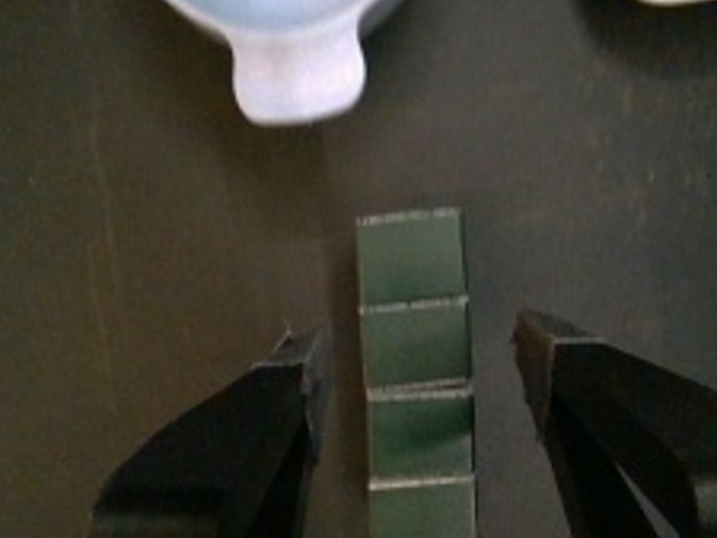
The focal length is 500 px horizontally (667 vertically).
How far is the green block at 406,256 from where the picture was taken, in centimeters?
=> 14.3
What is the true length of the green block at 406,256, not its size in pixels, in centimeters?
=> 2.8
